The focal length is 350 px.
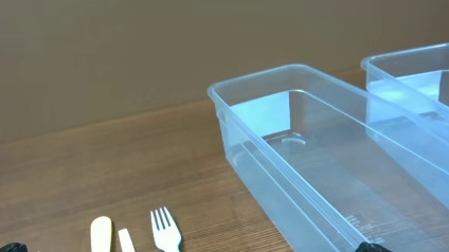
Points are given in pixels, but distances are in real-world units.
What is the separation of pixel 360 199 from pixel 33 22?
1.673 ft

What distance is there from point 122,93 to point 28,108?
0.531 ft

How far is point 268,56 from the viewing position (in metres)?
0.631

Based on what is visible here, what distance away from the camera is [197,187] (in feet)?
1.348

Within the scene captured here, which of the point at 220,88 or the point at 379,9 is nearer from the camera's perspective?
the point at 220,88

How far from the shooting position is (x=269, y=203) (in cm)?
34.4

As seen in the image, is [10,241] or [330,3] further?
[330,3]

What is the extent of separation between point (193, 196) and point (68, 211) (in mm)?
152

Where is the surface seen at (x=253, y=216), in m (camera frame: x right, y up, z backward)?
(0.029, -0.094, -0.357)

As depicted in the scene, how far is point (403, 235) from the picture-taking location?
0.315 meters

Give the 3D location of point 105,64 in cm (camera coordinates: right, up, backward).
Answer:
(-19.9, 10.3, -56.2)

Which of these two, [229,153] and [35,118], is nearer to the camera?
[229,153]

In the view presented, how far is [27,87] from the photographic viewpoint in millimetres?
546

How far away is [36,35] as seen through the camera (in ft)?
1.687

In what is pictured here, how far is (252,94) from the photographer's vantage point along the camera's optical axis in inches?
17.38

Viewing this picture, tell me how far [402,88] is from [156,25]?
36.8 centimetres

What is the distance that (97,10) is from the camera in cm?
52.0
